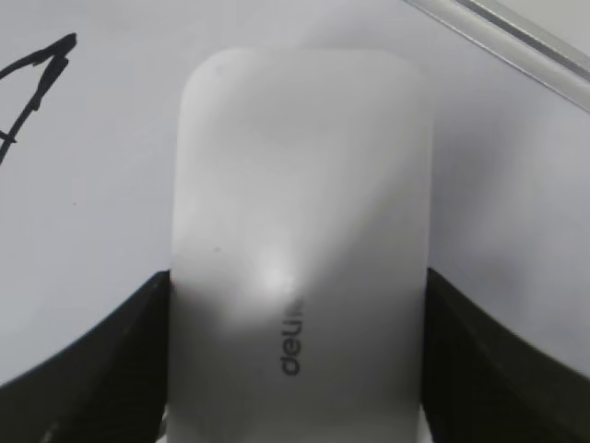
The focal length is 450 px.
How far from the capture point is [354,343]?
10.1 cm

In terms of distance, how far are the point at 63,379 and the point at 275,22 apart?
17.1cm

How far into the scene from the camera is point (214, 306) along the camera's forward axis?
101mm

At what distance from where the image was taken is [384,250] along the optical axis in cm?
10.2

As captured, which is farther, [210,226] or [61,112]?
[61,112]

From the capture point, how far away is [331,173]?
0.335 feet

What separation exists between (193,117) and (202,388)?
0.061 m

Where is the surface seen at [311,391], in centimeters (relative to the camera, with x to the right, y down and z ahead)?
(0.3, 4.1, 10.1)

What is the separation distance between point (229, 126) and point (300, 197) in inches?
0.91

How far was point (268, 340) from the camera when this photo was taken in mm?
101

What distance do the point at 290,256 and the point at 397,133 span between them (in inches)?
1.45

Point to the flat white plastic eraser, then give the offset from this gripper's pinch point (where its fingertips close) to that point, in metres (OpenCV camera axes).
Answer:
(299,250), offset (0.002, -0.015, -0.020)

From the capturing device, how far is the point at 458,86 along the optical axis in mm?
194

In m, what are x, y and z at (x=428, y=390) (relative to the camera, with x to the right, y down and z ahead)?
(0.030, 0.042, 0.104)

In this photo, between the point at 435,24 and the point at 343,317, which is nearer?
the point at 343,317

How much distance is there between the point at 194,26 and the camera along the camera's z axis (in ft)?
0.662

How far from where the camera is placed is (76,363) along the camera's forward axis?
77 mm
